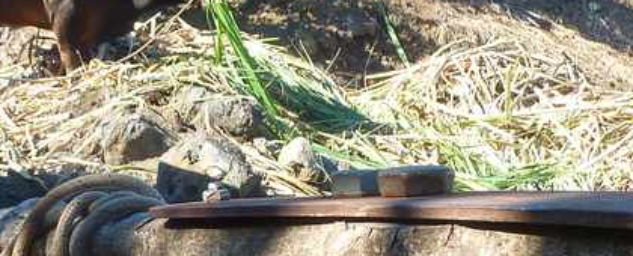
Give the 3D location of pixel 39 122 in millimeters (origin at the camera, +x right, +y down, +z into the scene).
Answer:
(-1974, -40, 8586)

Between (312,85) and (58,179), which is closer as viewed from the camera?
(58,179)

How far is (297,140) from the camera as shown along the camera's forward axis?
312 inches

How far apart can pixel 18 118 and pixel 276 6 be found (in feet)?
18.7

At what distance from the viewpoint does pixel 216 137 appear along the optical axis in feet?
24.2

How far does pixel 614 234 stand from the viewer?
1.18m

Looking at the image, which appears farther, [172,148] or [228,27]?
[228,27]

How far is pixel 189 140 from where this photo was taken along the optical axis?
22.7 feet

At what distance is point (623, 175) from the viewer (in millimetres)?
7644

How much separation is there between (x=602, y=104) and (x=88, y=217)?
754 cm

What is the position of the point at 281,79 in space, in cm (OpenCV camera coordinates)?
(-28, -39, 971)

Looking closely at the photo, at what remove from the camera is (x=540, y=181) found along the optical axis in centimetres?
771

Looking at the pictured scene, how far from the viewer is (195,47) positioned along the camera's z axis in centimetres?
1034

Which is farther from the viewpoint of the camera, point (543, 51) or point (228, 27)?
point (543, 51)

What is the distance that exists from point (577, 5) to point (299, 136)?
10319 millimetres

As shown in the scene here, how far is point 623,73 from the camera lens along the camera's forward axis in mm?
15220

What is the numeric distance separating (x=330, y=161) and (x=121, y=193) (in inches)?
232

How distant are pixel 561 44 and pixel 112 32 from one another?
647 cm

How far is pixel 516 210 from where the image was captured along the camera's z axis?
1.25 m

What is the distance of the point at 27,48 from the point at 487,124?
5.06 meters

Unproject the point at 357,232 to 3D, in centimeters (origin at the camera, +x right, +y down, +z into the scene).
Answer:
(5, 12, 144)

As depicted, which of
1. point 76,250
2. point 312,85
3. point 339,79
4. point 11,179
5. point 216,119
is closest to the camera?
point 76,250

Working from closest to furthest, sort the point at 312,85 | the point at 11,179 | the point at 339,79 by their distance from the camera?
the point at 11,179, the point at 312,85, the point at 339,79
